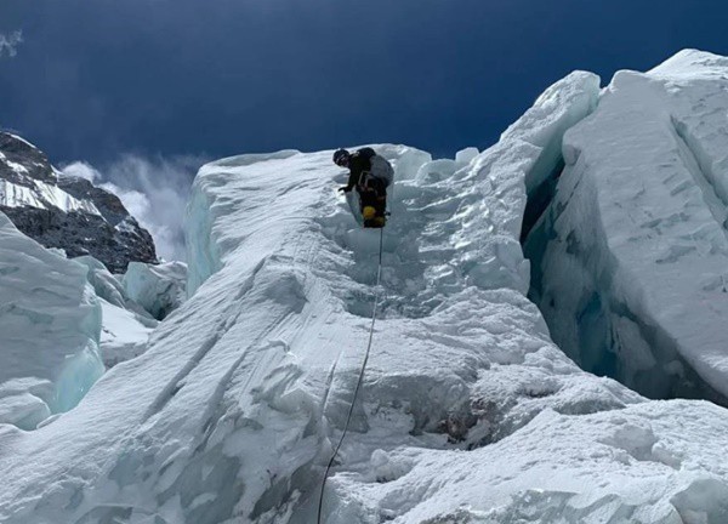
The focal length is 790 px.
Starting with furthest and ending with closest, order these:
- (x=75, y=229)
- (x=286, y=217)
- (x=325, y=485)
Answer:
1. (x=75, y=229)
2. (x=286, y=217)
3. (x=325, y=485)

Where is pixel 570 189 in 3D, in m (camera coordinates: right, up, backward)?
(2.47, 0.86, -9.48)

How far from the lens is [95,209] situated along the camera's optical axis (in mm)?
74812

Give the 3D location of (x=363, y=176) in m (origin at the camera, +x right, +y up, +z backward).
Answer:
(-0.01, 0.99, -9.16)

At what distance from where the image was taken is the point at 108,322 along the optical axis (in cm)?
1969

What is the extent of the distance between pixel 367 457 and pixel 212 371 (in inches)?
56.3

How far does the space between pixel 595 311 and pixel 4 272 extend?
651 cm

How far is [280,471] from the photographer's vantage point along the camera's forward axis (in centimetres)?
484

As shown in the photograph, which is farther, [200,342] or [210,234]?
[210,234]

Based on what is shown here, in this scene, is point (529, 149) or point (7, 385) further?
point (529, 149)

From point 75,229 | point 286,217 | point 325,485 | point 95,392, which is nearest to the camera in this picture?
point 325,485

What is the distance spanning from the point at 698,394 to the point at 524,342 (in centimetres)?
171

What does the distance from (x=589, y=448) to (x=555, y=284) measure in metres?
4.88

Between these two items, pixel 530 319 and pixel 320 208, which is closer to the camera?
pixel 530 319

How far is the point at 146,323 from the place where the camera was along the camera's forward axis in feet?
73.5

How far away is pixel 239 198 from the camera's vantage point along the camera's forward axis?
1009cm

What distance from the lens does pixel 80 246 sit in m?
64.0

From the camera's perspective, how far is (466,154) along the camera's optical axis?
11.0m

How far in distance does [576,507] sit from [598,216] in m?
5.38

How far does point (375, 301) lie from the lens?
23.7 ft

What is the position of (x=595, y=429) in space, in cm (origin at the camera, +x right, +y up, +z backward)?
(133, -97, -459)

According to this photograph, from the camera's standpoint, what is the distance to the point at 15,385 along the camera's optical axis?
23.7ft

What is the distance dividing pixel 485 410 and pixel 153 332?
10.2 ft
